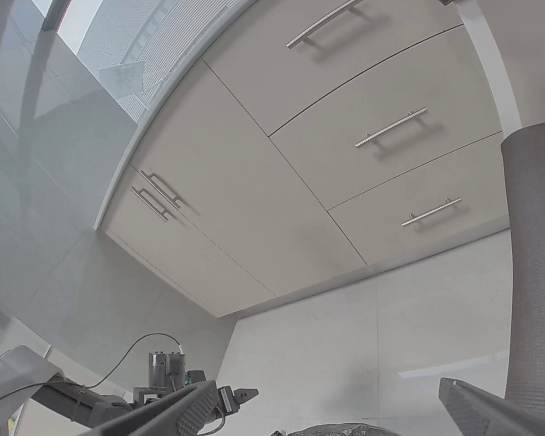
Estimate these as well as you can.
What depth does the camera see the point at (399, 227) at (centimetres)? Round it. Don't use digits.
fifty-four centimetres

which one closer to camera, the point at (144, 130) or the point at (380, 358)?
the point at (380, 358)

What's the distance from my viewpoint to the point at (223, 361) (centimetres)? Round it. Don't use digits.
ninety-eight centimetres

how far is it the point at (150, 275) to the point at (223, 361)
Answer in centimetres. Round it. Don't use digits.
fifty-one centimetres

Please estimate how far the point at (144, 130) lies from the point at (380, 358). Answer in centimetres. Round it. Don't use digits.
eighty-four centimetres

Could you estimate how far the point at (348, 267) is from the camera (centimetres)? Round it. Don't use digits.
sixty-seven centimetres

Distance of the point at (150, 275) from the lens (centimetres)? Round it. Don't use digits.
ninety-six centimetres

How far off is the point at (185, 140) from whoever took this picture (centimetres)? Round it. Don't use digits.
fifty-seven centimetres

